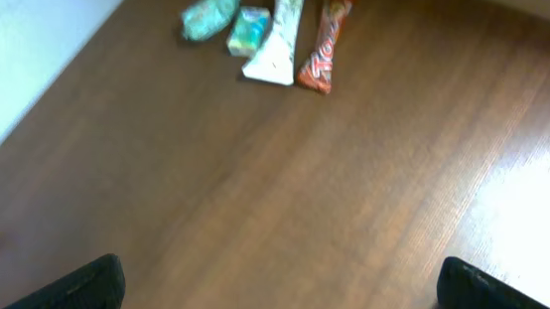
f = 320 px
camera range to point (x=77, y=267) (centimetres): 48.5
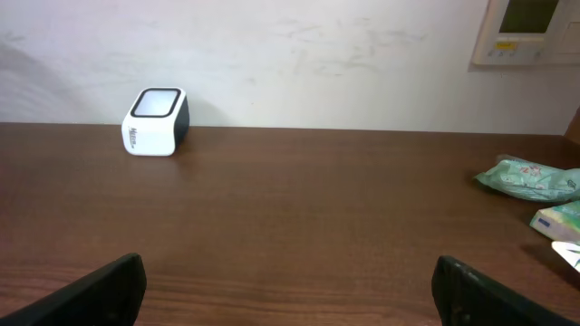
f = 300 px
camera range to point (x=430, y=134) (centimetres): 61.7
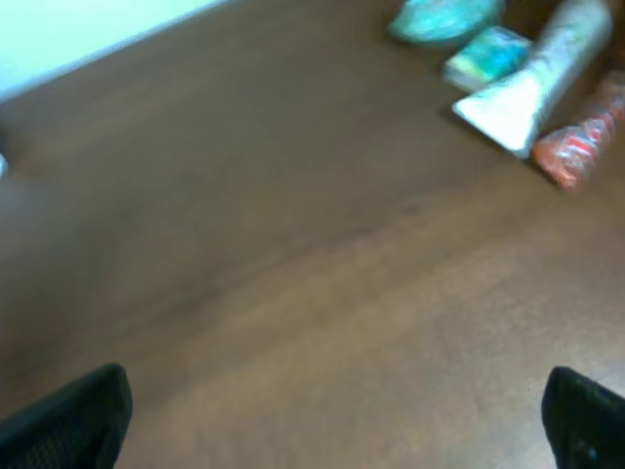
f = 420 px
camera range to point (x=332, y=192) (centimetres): 43.6
